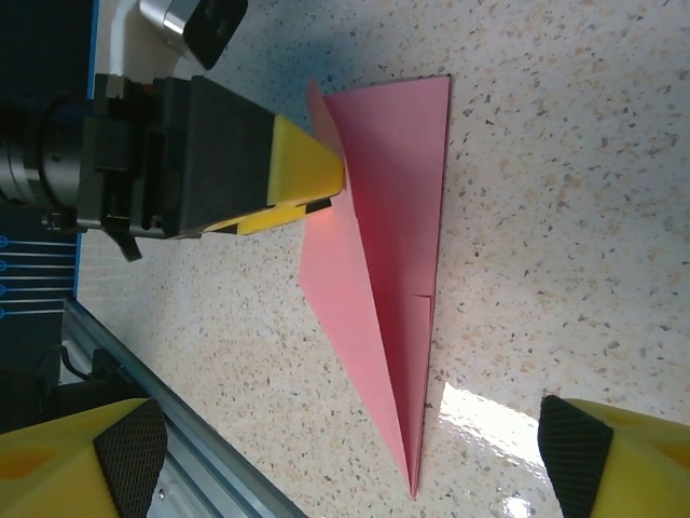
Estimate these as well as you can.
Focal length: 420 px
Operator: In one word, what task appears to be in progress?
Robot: Folding
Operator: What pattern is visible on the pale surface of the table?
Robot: The pale surface has a speckled pattern of small brown and grey flecks.
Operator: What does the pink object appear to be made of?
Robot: The pink object appears to be made of paper.
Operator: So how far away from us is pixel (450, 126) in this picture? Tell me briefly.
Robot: It's about 18.7 cm away.
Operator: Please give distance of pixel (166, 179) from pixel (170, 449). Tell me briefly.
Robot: Roughly 30.7 cm.
